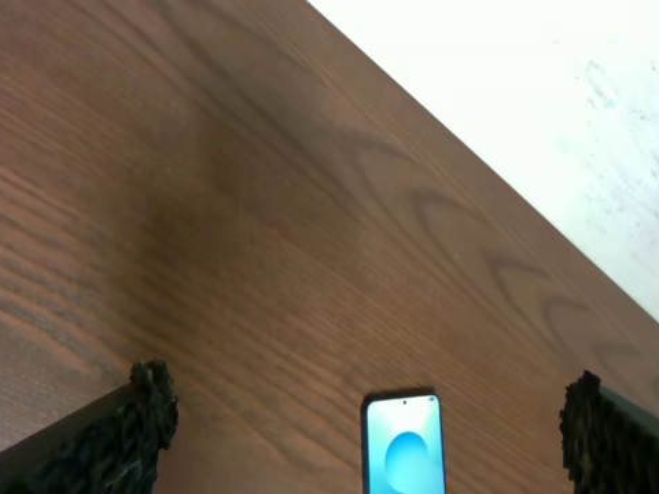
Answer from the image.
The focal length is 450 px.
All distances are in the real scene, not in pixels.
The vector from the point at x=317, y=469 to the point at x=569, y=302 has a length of 0.356 metres.
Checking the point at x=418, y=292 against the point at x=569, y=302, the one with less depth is the point at x=418, y=292.
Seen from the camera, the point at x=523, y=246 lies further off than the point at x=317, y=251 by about 0.123 metres.
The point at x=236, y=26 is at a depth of 0.375 metres.
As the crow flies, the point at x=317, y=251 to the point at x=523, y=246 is 0.259 metres.
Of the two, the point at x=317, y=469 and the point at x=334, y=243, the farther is the point at x=334, y=243.
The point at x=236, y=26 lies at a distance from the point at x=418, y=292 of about 0.274 metres.
